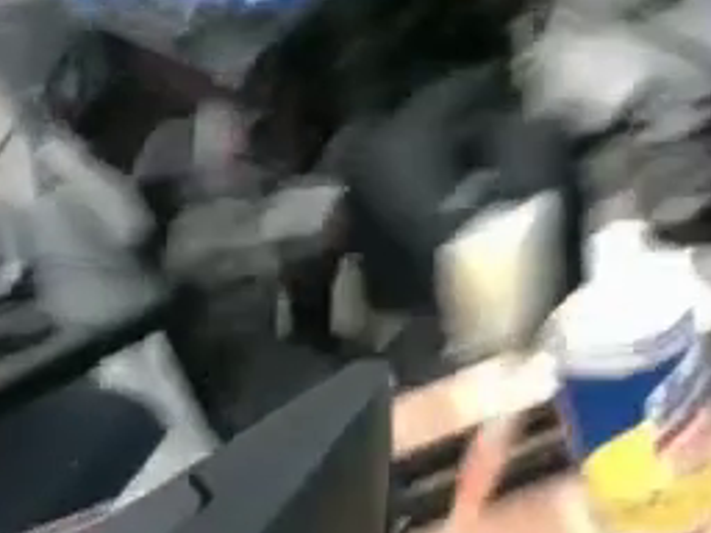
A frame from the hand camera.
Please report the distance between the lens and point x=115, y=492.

160 cm.

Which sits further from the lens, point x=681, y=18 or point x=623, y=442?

Point x=681, y=18.

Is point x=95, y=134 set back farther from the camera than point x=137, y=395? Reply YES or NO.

NO.

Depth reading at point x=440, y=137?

26 cm.

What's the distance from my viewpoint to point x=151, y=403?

169 cm.

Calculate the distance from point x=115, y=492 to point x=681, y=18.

381 cm.

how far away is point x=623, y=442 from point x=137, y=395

124 cm.

